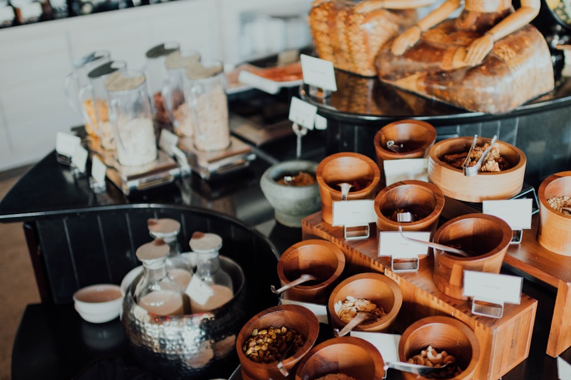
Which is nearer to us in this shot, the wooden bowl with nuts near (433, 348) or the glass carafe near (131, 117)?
wooden bowl with nuts
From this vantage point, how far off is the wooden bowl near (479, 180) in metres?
1.52
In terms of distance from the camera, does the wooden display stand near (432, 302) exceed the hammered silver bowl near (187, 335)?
no
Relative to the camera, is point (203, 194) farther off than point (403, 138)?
yes
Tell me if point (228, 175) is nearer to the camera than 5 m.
yes
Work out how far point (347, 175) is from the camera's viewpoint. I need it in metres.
1.66
